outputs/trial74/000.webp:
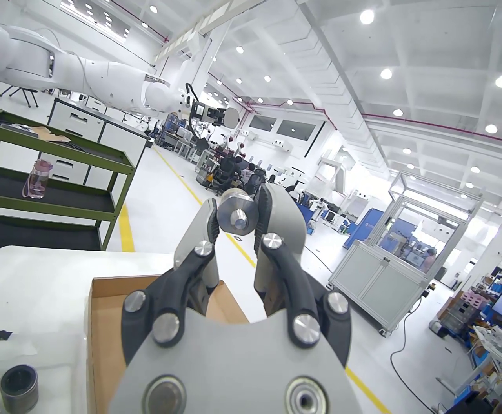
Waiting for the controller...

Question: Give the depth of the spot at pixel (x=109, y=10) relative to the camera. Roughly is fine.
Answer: 478 cm

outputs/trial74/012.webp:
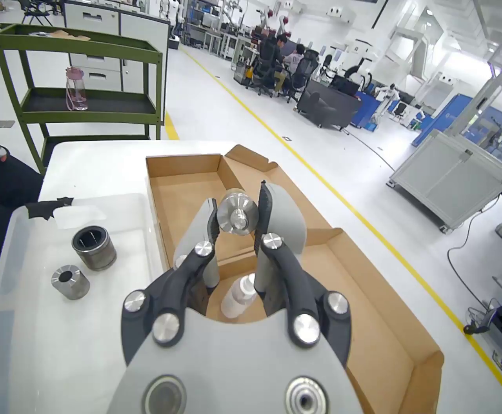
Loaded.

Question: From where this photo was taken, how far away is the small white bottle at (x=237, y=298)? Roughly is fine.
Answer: 27 cm

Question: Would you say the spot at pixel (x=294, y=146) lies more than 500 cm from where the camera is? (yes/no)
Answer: no

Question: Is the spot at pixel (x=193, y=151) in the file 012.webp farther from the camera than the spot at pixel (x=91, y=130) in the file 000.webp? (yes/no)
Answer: no

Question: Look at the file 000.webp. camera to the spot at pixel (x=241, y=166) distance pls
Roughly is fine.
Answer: 425 cm

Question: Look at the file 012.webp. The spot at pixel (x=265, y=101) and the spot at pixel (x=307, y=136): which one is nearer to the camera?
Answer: the spot at pixel (x=307, y=136)

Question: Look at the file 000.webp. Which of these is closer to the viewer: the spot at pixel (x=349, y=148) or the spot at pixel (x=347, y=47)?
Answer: the spot at pixel (x=347, y=47)

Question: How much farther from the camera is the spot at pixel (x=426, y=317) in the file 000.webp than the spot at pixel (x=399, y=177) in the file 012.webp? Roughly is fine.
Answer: 79 cm

